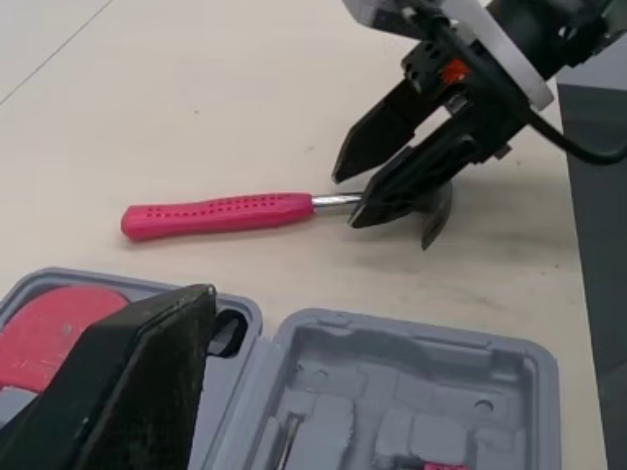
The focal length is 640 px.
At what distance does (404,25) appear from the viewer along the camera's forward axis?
10.74 inches

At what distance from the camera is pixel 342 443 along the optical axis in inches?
9.43

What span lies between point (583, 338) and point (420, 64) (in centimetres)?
14.8

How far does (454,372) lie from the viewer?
0.266 meters

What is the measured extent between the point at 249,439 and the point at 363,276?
11.1 centimetres

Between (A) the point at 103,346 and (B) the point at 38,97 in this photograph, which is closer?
(A) the point at 103,346

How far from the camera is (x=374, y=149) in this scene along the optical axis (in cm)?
34.8

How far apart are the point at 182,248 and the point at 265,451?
0.454ft

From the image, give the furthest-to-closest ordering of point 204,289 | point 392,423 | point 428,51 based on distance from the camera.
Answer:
1. point 428,51
2. point 392,423
3. point 204,289

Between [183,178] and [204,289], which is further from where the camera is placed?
[183,178]

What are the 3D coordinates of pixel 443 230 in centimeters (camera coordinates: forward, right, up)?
(34.5, 7.1, 0.2)

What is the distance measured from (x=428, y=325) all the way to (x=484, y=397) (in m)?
0.038

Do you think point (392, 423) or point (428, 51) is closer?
point (392, 423)

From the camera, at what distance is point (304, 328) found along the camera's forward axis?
27.8 cm

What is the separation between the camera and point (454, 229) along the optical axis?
346 mm

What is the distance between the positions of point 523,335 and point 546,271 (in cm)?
4.5

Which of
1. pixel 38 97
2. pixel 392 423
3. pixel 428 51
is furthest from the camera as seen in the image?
pixel 38 97

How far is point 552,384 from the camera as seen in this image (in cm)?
24.7

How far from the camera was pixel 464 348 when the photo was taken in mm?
264

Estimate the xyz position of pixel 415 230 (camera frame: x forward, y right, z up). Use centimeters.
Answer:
(34.7, 5.6, 0.2)

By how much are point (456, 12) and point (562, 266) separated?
141 mm

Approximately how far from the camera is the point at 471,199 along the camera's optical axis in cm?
36.3

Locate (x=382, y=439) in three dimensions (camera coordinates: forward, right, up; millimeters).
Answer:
(238, 26, -77)
